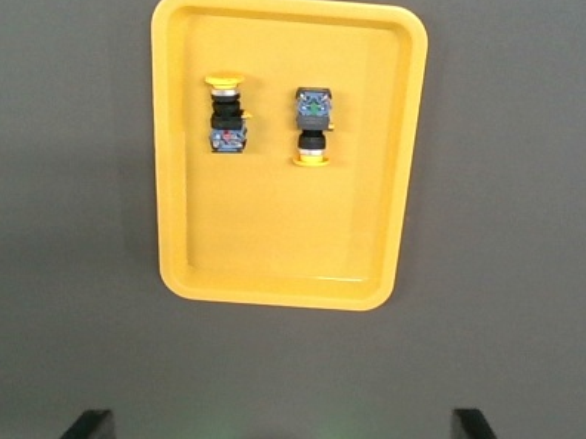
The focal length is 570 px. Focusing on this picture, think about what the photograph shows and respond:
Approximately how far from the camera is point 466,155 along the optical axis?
0.619 m

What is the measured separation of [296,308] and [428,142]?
9.95 inches

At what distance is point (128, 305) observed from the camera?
0.708 metres

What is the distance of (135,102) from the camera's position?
614 millimetres

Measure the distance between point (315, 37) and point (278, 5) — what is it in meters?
0.053

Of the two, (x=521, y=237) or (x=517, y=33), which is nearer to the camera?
(x=517, y=33)

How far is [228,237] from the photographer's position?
0.666 m

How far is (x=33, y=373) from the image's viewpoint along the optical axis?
29.66 inches

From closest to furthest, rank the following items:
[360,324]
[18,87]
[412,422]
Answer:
1. [18,87]
2. [360,324]
3. [412,422]

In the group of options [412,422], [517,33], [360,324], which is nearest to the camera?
[517,33]

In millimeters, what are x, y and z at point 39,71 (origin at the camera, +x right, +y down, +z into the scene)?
(-265, -155, 607)

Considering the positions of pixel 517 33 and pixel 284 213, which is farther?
pixel 284 213

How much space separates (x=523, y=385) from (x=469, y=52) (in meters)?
0.430

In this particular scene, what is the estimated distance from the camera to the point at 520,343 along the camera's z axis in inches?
27.77

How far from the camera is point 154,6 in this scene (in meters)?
0.577

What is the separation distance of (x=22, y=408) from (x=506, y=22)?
2.509 feet

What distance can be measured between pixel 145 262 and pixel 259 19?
30.8cm

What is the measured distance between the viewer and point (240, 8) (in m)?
0.550

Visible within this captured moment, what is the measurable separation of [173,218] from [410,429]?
0.426 metres

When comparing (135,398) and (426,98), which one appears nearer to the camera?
(426,98)

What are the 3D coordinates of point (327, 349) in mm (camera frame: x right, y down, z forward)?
(44, 165, 721)

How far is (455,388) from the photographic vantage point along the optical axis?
73.5cm

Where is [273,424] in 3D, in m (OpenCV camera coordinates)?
(-0.027, 0.278, 0.770)
